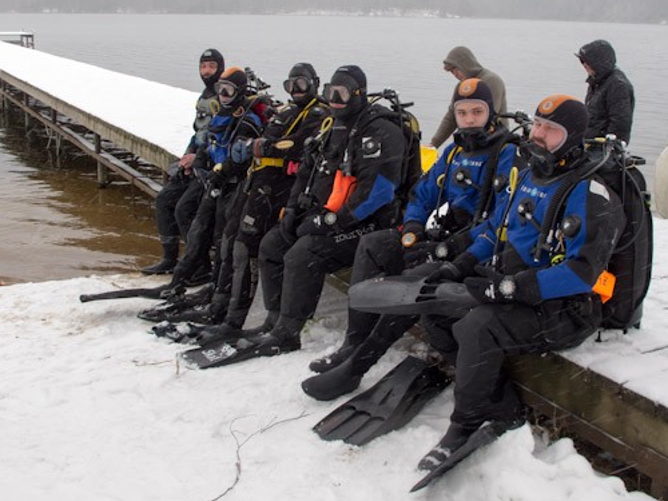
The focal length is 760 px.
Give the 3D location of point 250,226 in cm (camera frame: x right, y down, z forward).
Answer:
(-67, -20, 622)

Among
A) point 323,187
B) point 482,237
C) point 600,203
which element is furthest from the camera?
point 323,187

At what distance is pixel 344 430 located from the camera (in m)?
4.38

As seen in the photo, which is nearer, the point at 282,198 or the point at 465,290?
the point at 465,290

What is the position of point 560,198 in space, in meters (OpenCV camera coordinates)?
(1.18, -0.27, 3.91)

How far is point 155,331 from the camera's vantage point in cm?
632

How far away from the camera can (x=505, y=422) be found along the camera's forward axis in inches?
161

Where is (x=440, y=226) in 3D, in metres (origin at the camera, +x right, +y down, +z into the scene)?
(0.70, -0.16, 5.00)

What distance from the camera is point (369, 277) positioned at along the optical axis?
16.9ft

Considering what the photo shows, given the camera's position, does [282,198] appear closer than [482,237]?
No

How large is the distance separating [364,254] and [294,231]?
89cm

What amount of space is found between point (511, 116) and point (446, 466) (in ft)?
7.50

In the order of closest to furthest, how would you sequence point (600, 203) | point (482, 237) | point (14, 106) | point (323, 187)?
point (600, 203) → point (482, 237) → point (323, 187) → point (14, 106)

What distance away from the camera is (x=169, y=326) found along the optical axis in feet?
20.9

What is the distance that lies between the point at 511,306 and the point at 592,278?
450 millimetres

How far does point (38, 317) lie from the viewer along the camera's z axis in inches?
275

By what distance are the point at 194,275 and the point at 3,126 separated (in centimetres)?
2228

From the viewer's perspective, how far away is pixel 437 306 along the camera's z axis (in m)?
4.36

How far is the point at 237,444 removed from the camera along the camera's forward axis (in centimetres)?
442

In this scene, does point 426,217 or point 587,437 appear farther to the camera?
point 426,217

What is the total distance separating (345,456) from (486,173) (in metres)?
1.95

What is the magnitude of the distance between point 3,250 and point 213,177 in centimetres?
599

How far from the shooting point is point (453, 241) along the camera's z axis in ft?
15.9
